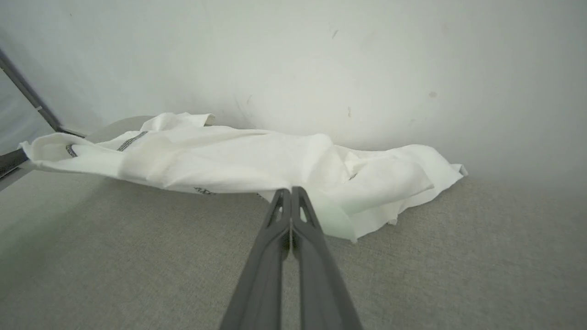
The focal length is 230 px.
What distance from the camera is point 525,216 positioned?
0.768ft

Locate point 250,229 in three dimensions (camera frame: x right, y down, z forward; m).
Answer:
(-0.043, 0.067, 0.232)

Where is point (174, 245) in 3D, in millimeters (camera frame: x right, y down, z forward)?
(-118, 81, 222)

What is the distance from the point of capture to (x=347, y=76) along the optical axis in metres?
0.359

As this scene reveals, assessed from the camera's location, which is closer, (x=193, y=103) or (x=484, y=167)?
(x=484, y=167)

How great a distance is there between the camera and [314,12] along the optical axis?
31.6 cm

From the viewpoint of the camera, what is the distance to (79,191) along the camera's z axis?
0.311 m

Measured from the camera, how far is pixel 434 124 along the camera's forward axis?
35.3 centimetres

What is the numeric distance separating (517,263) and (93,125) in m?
1.255

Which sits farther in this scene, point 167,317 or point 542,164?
point 542,164

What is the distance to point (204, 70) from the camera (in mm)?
471

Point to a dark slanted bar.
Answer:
(28,94)

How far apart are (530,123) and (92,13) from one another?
86.0 centimetres

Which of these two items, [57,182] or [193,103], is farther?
[193,103]

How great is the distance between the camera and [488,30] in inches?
9.93

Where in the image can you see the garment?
(220,160)

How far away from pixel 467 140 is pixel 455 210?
16.5cm

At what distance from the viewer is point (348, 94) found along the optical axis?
37.7cm

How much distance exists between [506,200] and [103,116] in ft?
3.646
